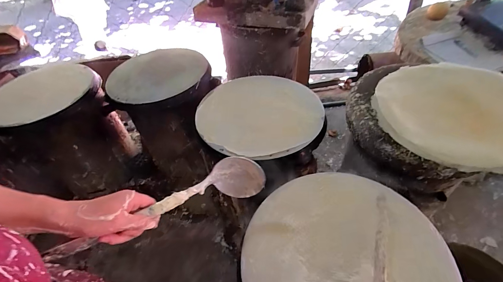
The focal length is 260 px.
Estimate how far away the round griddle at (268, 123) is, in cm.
82.0
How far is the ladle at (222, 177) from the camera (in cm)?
42.3
